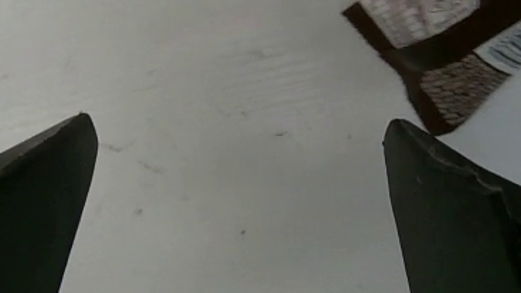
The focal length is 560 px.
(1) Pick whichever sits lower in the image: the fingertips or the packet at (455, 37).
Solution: The fingertips.
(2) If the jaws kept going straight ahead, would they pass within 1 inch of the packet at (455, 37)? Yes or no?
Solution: No.
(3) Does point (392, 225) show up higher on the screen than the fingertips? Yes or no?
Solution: No.
